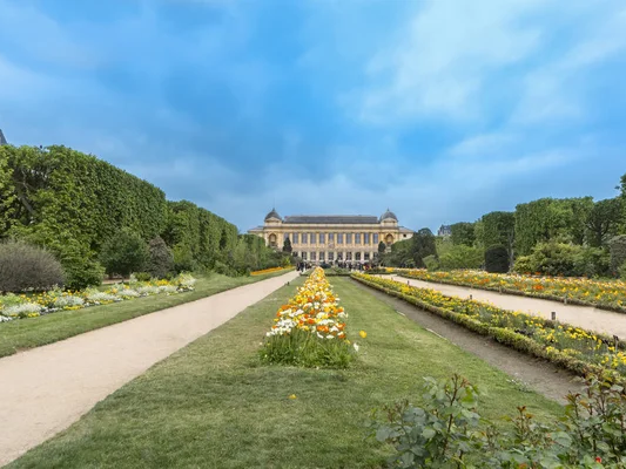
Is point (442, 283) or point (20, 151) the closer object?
point (20, 151)

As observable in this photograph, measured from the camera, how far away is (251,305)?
42.6 ft

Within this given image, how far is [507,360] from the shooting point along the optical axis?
6413mm

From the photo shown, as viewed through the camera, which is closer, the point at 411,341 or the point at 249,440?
the point at 249,440

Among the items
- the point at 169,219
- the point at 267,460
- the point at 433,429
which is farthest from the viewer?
the point at 169,219

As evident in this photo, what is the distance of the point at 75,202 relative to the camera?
59.4 feet

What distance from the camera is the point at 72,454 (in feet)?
10.0

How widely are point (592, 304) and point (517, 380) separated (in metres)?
8.09

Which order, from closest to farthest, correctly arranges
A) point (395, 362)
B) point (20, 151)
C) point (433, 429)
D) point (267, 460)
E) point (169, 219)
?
point (433, 429) → point (267, 460) → point (395, 362) → point (20, 151) → point (169, 219)

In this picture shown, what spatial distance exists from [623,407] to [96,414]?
414 centimetres

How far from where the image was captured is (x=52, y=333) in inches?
301

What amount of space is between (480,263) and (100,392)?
107 feet

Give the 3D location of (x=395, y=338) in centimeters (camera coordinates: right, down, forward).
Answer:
(158, 199, 766)

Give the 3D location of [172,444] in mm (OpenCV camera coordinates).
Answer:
(-1095, 1642, 3162)

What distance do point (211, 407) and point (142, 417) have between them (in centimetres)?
61

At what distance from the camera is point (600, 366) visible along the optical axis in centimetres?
486

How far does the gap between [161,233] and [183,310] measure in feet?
61.9

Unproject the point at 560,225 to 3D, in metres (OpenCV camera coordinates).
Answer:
(19.09, -0.67, 30.44)

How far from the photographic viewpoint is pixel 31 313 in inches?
390

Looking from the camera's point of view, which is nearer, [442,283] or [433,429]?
[433,429]

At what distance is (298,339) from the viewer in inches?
234

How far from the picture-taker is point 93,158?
19603mm

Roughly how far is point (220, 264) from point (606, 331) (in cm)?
2490
